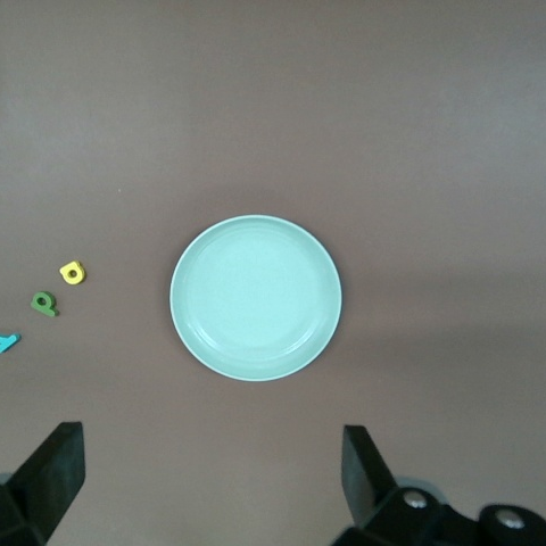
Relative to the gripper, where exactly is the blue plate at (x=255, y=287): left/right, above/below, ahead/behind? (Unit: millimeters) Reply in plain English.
25 mm to the right, 2 mm up and 368 mm forward from the fingertips.
